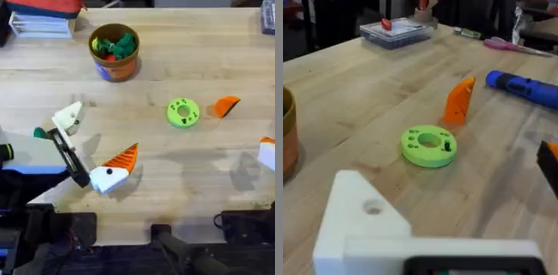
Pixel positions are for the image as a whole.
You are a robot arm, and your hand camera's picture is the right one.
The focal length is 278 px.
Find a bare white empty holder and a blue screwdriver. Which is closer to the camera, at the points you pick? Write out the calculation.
Bare white empty holder: at (358, 222), depth ≈ 10.0 cm
Blue screwdriver: at (534, 90), depth ≈ 59.3 cm
Compare the depths: 10.0 < 59.3
Answer: bare white empty holder
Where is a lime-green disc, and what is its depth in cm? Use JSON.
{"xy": [428, 145], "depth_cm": 45.4}
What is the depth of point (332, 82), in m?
0.604
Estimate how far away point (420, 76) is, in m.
0.667
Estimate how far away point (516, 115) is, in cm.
56.3
